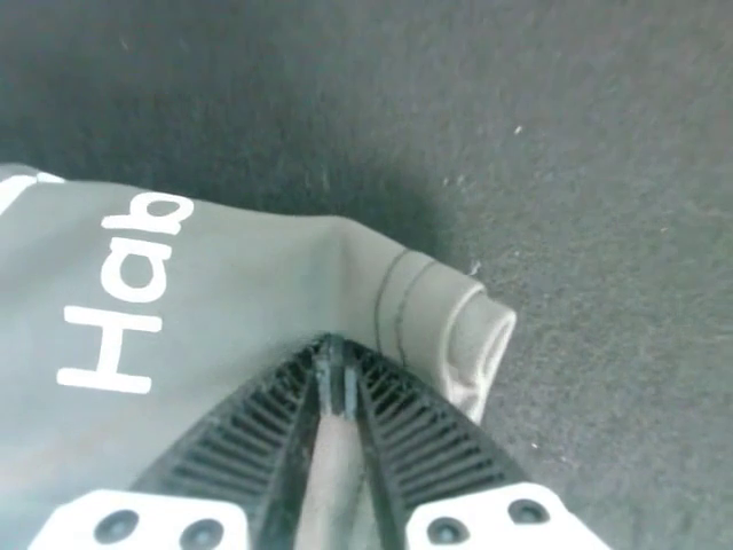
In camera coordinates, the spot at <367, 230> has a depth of 0.128 metres.
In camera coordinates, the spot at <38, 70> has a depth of 0.143 metres.
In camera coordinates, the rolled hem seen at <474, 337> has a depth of 0.120 metres.
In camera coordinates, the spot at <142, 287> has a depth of 0.133 metres.
